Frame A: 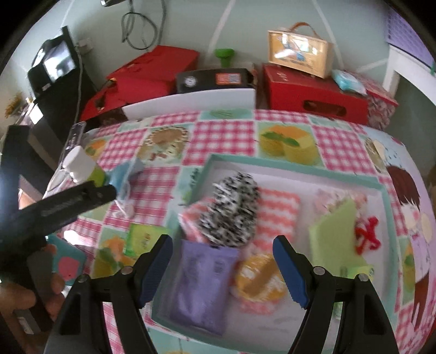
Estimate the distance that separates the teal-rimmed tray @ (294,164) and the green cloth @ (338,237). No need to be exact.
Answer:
My estimate is 11cm.
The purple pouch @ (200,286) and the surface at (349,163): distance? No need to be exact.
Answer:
Around 31cm.
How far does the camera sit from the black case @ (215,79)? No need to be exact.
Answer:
Roughly 35cm from the viewpoint.
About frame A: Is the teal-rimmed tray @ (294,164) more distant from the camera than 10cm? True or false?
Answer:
True.
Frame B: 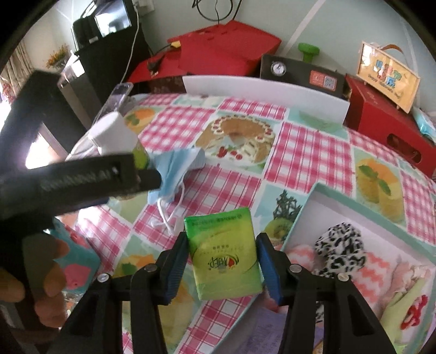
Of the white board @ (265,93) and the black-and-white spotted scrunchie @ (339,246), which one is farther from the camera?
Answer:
The white board, by depth.
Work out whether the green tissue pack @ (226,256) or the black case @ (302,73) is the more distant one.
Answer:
The black case is the more distant one.
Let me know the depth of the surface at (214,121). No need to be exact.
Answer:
Looks like 28cm.
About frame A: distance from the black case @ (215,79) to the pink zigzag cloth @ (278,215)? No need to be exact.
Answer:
Just about 35cm.
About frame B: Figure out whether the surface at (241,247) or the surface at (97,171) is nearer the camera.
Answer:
The surface at (97,171) sits closer.
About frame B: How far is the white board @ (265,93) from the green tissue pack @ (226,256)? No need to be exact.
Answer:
Roughly 33cm.
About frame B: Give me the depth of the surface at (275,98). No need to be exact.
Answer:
The depth is 32cm.
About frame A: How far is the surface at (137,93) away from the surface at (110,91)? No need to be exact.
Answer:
Roughly 21cm.
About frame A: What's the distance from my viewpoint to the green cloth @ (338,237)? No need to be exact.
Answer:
The depth is 15cm.
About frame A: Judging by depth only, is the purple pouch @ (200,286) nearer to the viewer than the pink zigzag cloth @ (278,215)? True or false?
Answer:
True.
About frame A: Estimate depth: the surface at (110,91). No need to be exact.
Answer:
About 45cm.
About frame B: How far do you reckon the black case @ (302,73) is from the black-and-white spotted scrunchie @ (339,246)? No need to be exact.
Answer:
Looks like 32cm.
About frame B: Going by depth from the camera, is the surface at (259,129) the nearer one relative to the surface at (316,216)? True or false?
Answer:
False.
